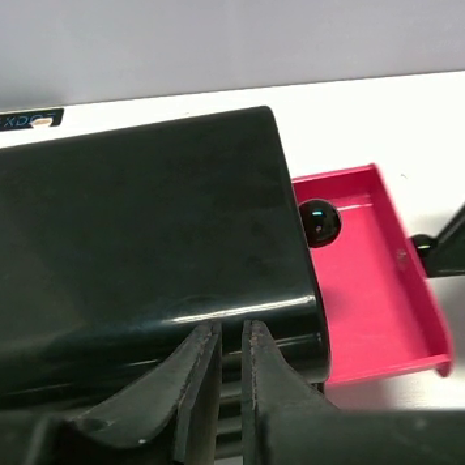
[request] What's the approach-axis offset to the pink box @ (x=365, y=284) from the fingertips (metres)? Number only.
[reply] 0.158
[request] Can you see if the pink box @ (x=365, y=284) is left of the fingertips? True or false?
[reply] false
